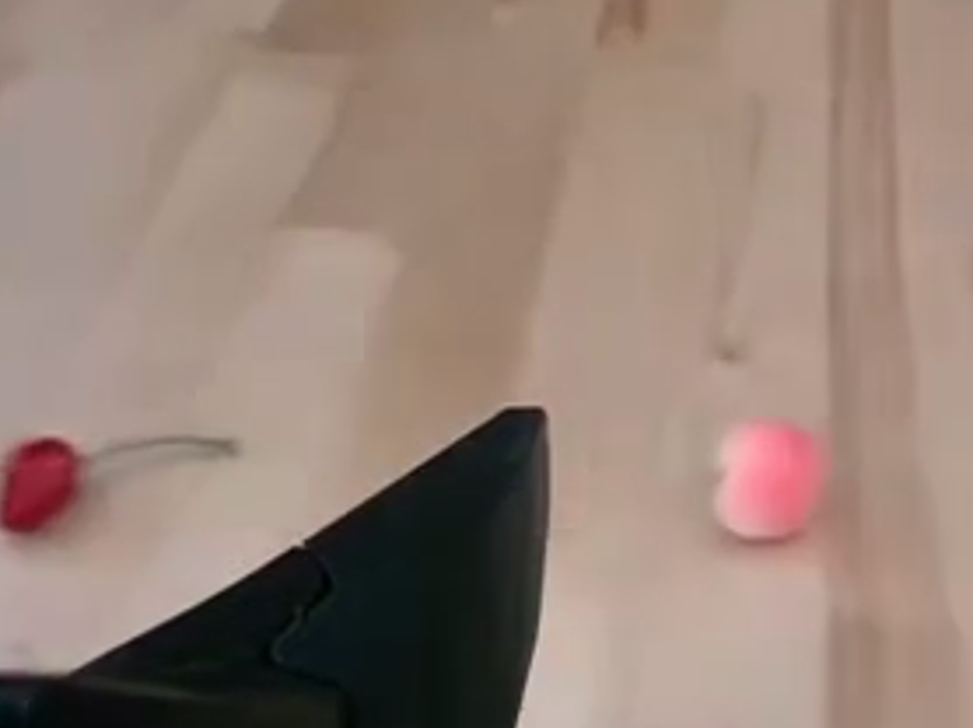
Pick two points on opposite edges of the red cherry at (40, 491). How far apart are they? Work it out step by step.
True size ≈ 2.5 cm
Edge pixels: (37, 531), (45, 437)
Apparent size = sqrt((45 - 37)^2 + (531 - 437)^2) = 94 px
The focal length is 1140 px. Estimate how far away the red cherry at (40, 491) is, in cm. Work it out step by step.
Depth = focal length * true size / apparent size = 1140 * 2.5 / 94 = 30.3 cm
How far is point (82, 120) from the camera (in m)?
0.44
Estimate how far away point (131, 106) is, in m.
0.45
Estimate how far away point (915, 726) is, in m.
0.27
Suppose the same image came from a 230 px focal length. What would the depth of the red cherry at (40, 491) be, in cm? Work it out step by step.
Depth = focal length * true size / apparent size = 230 * 2.5 / 94 = 6.1 cm
